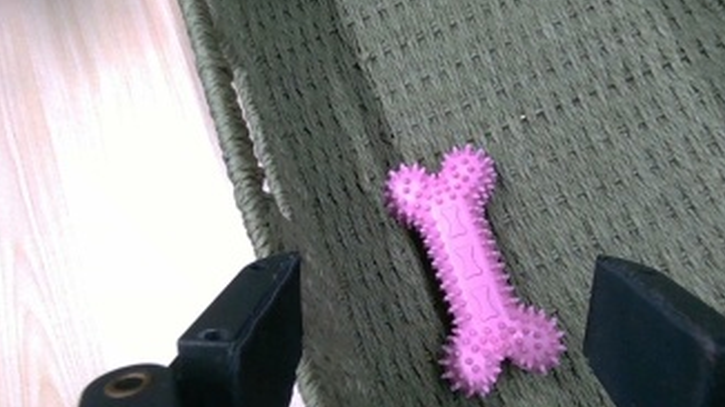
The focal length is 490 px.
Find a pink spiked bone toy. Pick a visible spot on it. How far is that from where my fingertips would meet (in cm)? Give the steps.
Where the fingertips would meet: at (435, 277), depth ≈ 11.2 cm
Pink spiked bone toy: at (503, 330), depth ≈ 21.7 cm
Forward = object depth - fingertip depth = 21.7 - 11.2 = 10.5 cm
Right of the fingertips ≈ 3.9 cm
Down from the fingertips ≈ 3.0 cm
Total distance = √(forward² + right² + down²) = √(10.5² + 3.9² + 3.0²) = 11.6 cm
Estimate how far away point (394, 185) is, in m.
0.236
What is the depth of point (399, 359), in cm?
24.6
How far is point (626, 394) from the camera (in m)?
0.088
